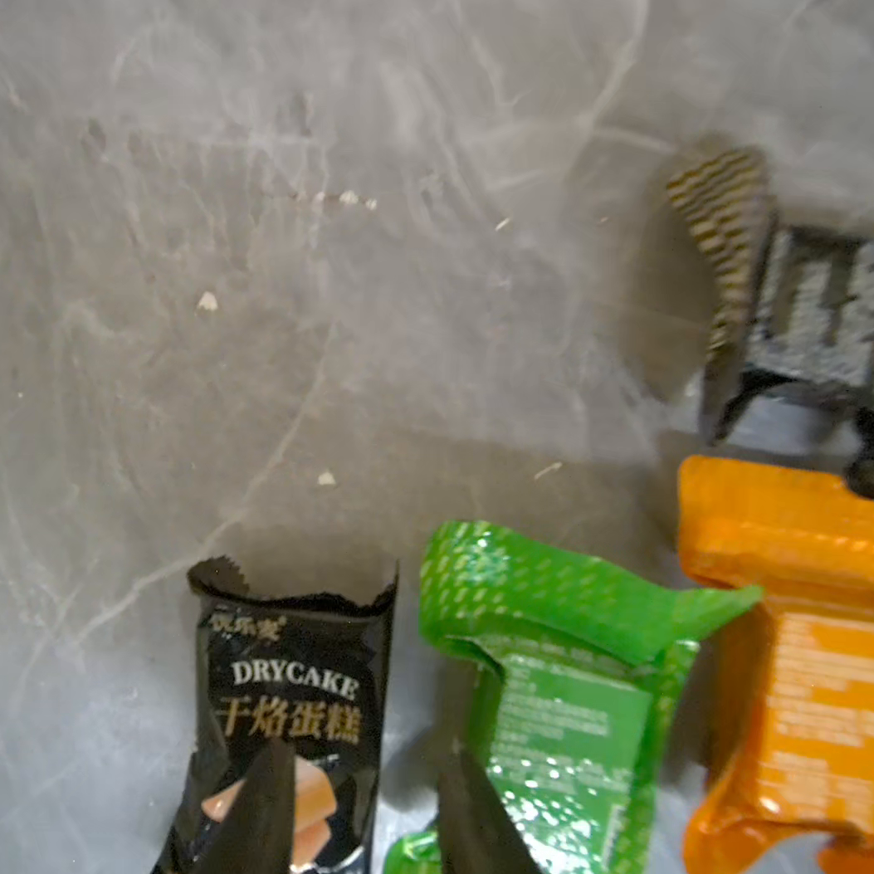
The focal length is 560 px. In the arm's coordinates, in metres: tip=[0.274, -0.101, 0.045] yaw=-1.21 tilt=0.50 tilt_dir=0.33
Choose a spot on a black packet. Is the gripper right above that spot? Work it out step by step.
Black packet: at (300, 700)
Spot straight below the gripper: (355, 716)
Error right in the image ≈ -0.012 m
Error up in the image ≈ 0.003 m
Image right, in the arm's axes = (cos(yaw), sin(yaw)) = (cos(-1.21), sin(-1.21)) = (0.353, -0.936)
Image up, in the arm's axes = (-sin(yaw), cos(yaw)) = (0.936, 0.353)
Move = error right × image right + error up × image up = -0.012 × (0.353, -0.936) + 0.003 × (0.936, 0.353) = (-0.001, 0.012) m
New position = tip + move = (0.274, -0.101) + (-0.001, 0.012) = (0.273, -0.089) m
Distance to move = √((-0.001)² + 0.012²) = 0.012 m
Lined up (within 0.02 m)? 0.012 < 0.02, so yes
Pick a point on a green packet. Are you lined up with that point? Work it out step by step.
Green packet: at (559, 700)
Spot straight below the gripper: (355, 716)
Error right in the image ≈ 0.044 m
Error up in the image ≈ 0.004 m
Image right, in the arm's axes = (cos(yaw), sin(yaw)) = (cos(-1.21), sin(-1.21)) = (0.353, -0.936)
Image up, in the arm's axes = (-sin(yaw), cos(yaw)) = (0.936, 0.353)
Move = error right × image right + error up × image up = 0.044 × (0.353, -0.936) + 0.004 × (0.936, 0.353) = (0.019, -0.040) m
New position = tip + move = (0.274, -0.101) + (0.019, -0.040) = (0.293, -0.141) m
Distance to move = √(0.019² + (-0.040)²) = 0.044 m
Lined up (within 0.02 m)? 0.044 ≥ 0.02, so no
